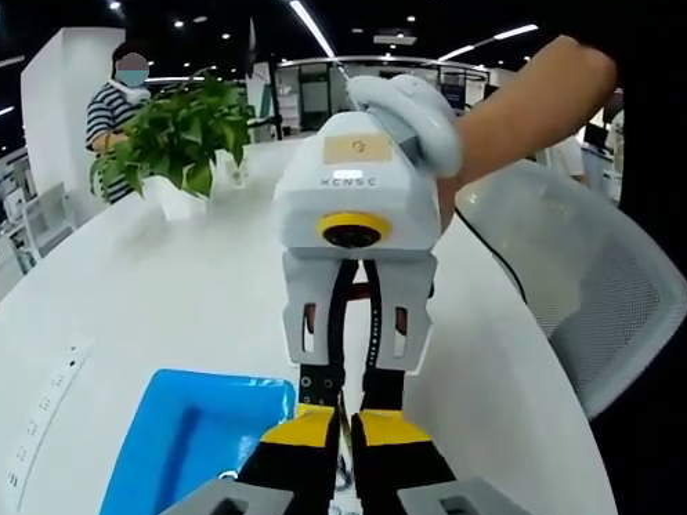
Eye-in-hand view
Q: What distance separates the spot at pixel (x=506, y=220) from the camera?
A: Approx. 17.2 inches.
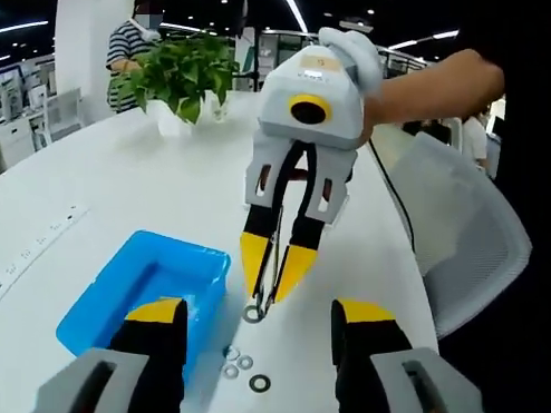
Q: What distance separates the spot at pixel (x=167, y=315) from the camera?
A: Approx. 3.4 inches.
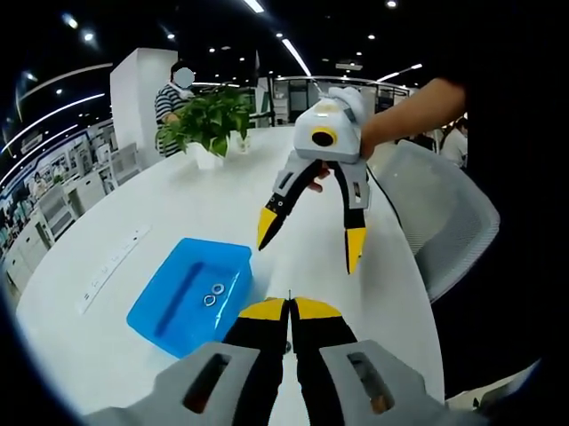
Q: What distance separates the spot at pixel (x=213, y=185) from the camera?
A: Approx. 22.2 inches.
